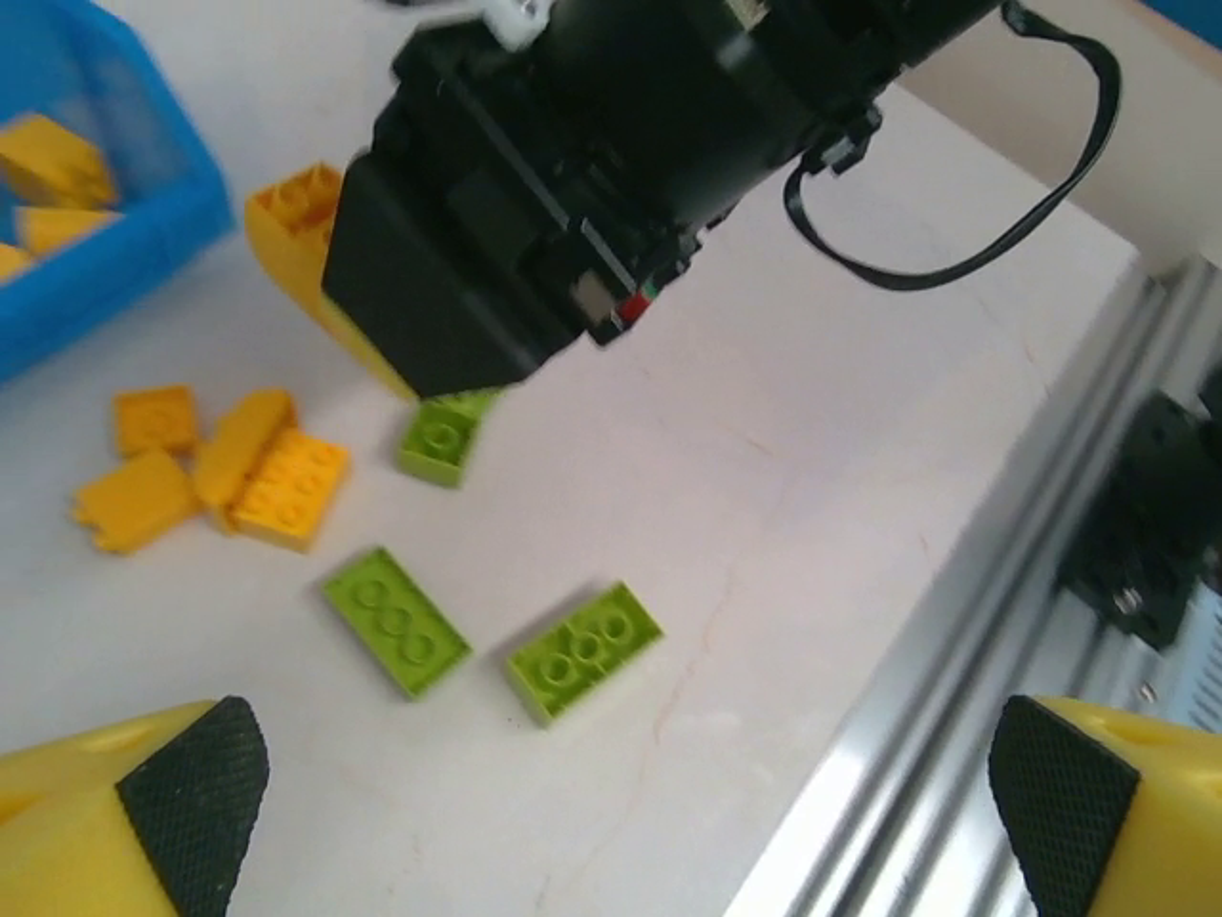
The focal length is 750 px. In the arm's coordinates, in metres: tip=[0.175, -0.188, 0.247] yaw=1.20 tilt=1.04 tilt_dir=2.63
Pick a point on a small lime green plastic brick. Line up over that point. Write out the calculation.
Small lime green plastic brick: at (375, 597)
Going straight down, the gripper lands at: (482, 876)
Error right in the image ≈ -0.056 m
Error up in the image ≈ 0.104 m
Image right, in the arm's axes = (cos(yaw), sin(yaw)) = (cos(1.20), sin(1.20)) = (0.362, 0.932)
Image up, in the arm's axes = (-sin(yaw), cos(yaw)) = (-0.932, 0.362)
Move = error right * image right + error up * image up = -0.056 * (0.362, 0.932) + 0.104 * (-0.932, 0.362) = (-0.117, -0.015) m
Target = tip + move = (0.175, -0.188) + (-0.117, -0.015) = (0.058, -0.203) m
Length of the move = sqrt((-0.117)^2 + (-0.015)^2) = 0.118 m
Lined up to begin with (within 0.02 m)? 0.118 >= 0.02, so no
